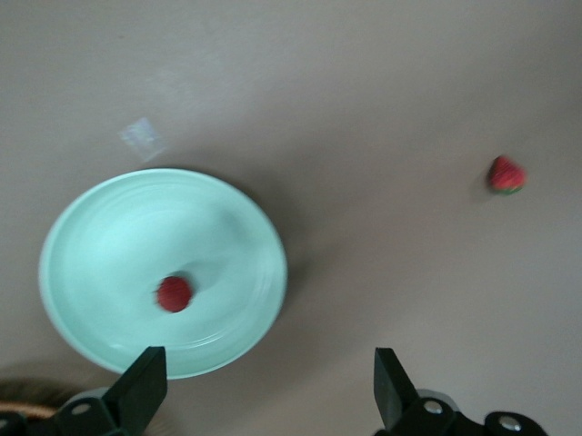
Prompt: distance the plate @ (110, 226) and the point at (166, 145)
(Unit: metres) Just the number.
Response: 0.085

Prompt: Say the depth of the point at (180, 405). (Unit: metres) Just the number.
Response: 0.369

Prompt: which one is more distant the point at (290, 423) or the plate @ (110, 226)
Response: point at (290, 423)

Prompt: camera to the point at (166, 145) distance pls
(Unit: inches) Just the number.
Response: 11.7

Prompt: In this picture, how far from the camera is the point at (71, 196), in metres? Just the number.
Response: 0.293

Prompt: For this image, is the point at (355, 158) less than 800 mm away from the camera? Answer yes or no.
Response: Yes

